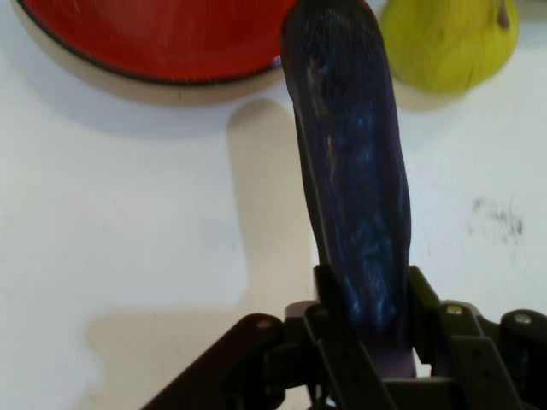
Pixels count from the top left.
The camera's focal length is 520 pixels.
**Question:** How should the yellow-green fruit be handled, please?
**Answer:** Please grip it gently around its body, as squeezing too hard could bruise it.

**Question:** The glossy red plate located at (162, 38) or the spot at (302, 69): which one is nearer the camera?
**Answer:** The spot at (302, 69).

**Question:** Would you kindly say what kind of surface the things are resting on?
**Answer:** A plain white surface

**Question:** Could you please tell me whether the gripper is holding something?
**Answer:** Yes, the gripper is holding something.

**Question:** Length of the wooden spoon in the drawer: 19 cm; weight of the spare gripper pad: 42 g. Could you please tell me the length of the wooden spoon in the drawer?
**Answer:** The wooden spoon in the drawer is 19 cm long.

